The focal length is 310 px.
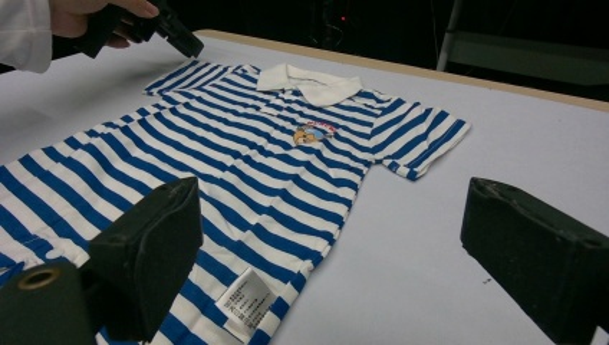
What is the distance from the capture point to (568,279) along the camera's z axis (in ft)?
0.20

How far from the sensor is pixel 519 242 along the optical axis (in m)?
0.07

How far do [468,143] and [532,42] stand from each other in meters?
1.50

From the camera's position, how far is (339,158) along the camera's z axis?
0.28 meters

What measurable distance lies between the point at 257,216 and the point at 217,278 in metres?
0.05

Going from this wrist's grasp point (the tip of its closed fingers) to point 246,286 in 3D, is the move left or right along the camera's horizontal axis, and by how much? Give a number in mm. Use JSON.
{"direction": "left", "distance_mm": 39}

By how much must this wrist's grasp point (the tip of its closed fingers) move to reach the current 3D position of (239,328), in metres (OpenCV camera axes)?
(-0.041, 0.071, 0.042)

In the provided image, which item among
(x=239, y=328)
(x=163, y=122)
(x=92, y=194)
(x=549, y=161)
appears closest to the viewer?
(x=239, y=328)

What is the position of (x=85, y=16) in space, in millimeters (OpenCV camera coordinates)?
(-243, -173, 344)

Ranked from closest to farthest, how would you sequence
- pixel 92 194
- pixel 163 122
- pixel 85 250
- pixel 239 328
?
1. pixel 239 328
2. pixel 85 250
3. pixel 92 194
4. pixel 163 122

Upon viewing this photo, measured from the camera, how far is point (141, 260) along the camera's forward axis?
0.201 ft

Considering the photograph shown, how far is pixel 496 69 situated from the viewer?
1.47 metres

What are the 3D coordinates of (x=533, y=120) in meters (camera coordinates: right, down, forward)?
(0.242, -0.055, 0.326)

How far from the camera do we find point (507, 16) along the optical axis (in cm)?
149.6

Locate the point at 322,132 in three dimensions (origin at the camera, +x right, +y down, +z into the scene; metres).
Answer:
(0.018, -0.039, 0.308)

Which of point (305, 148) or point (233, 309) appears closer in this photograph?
point (233, 309)

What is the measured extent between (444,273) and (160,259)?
171 mm

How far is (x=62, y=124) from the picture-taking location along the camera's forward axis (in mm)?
335

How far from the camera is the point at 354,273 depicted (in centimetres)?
18.7

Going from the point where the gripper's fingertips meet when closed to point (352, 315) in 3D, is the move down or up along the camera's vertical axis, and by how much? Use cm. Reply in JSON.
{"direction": "down", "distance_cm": 7.1}

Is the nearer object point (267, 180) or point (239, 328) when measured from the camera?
point (239, 328)

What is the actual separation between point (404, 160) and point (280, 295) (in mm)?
161

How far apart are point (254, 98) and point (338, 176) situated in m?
0.17

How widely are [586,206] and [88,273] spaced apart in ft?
0.99

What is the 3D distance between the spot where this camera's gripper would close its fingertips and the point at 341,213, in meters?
0.12

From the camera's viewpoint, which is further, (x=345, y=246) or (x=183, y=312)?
(x=345, y=246)

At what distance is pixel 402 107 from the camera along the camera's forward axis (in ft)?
1.13
